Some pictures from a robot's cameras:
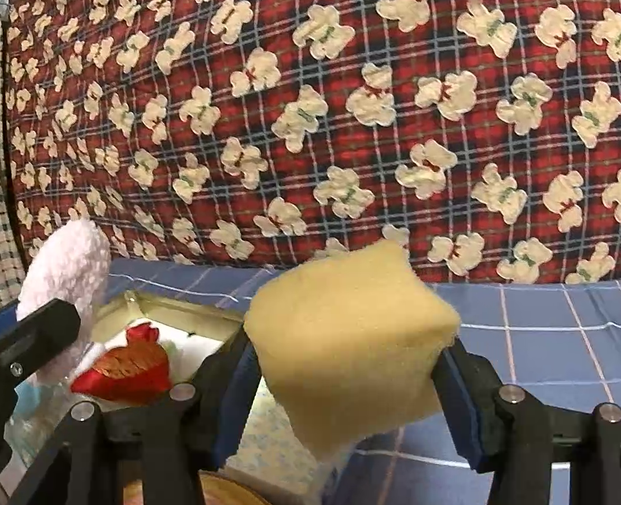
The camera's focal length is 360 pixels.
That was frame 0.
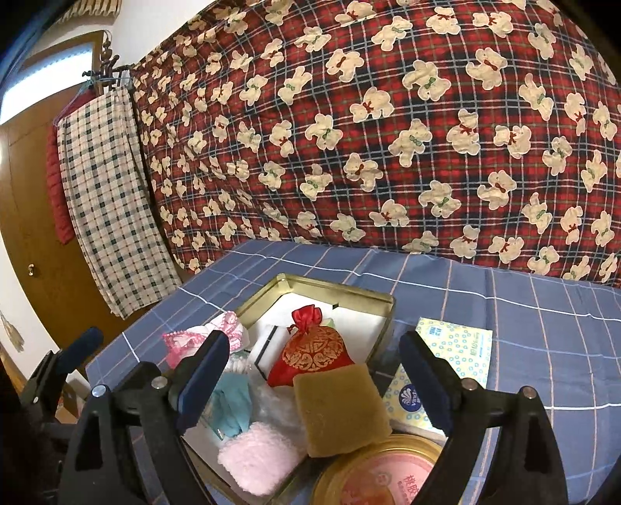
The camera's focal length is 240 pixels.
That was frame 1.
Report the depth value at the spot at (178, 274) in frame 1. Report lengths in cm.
roughly 93.1 centimeters

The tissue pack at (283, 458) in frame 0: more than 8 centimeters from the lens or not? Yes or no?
yes

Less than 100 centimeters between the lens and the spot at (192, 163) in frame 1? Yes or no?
yes

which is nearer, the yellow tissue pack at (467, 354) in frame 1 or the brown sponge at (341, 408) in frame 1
the brown sponge

